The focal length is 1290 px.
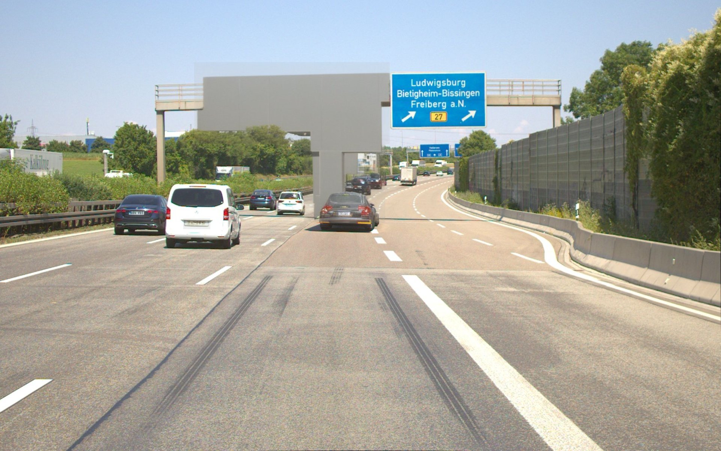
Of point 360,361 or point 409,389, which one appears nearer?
point 409,389

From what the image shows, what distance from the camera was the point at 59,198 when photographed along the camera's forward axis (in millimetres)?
45049

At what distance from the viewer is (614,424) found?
29.5 ft

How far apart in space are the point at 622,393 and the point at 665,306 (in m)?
9.17

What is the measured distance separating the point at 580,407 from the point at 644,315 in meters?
8.50

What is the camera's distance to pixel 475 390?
10.5 metres

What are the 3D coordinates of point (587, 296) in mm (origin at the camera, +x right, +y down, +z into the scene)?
(3782, 1235, 21255)

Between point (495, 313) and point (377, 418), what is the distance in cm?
872

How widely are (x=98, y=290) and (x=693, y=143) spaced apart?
12.5 meters

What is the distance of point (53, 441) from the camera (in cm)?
813

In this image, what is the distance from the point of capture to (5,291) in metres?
20.7

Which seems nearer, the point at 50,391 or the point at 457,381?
the point at 50,391

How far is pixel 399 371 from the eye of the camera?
11.6m

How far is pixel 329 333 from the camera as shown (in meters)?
14.8

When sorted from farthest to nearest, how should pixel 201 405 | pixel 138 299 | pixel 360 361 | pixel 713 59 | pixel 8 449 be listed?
pixel 713 59 → pixel 138 299 → pixel 360 361 → pixel 201 405 → pixel 8 449

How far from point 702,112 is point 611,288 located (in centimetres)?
527

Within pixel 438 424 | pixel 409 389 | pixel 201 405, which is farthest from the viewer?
pixel 409 389

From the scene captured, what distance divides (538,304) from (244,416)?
11.0 meters

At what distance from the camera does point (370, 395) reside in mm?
10231

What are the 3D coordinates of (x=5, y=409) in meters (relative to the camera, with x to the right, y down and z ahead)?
(-2.53, 1.34, 9.23)

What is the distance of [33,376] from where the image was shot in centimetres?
1111

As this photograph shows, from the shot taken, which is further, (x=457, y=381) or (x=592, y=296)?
(x=592, y=296)

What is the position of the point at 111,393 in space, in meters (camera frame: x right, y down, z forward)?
(-1.92, 1.34, 10.03)
